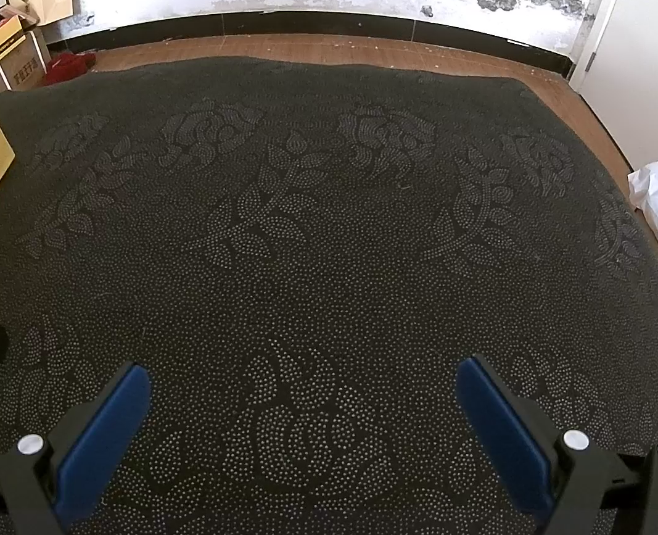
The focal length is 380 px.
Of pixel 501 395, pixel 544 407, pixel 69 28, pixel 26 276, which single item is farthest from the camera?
pixel 69 28

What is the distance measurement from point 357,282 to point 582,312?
17.6cm

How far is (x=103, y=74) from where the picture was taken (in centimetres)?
37.7

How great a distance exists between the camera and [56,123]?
0.32m

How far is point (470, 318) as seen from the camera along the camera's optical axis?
0.23 metres

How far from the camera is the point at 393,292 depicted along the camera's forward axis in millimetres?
239

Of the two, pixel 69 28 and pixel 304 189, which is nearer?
pixel 304 189

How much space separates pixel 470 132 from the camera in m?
0.34

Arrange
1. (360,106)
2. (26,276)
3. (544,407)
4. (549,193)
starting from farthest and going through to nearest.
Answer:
(360,106) → (549,193) → (26,276) → (544,407)

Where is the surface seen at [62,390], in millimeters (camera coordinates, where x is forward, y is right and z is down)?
(185, -165, 79)

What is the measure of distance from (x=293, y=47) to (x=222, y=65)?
42.65 inches

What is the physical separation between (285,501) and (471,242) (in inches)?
8.35

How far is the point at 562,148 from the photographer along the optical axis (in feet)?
1.13

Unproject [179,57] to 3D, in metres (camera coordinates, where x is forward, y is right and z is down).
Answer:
(1.224, -0.571, -0.817)

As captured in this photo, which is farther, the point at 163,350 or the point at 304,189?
the point at 304,189

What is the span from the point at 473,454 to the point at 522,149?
0.29 m

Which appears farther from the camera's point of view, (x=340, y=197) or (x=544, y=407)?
(x=340, y=197)

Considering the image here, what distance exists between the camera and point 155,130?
0.31m

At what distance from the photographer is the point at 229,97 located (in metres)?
0.34

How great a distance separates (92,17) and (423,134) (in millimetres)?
1687

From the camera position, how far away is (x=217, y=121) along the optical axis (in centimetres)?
31.9

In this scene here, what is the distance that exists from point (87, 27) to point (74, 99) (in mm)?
1423

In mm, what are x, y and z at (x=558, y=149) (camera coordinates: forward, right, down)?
(342, 251, -125)
